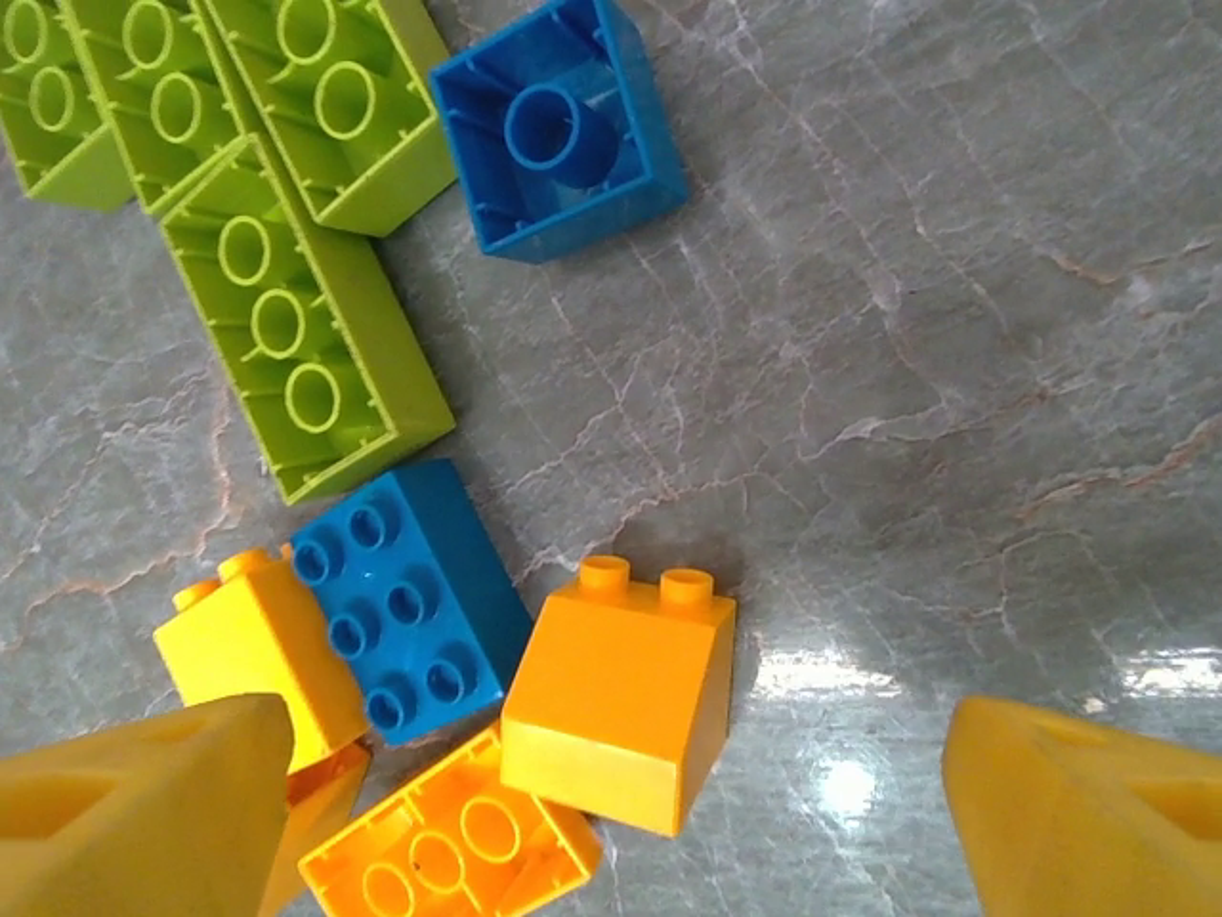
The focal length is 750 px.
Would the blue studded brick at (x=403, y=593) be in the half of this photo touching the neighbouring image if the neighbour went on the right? no
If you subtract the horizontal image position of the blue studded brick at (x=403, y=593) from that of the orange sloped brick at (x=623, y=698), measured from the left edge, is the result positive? yes
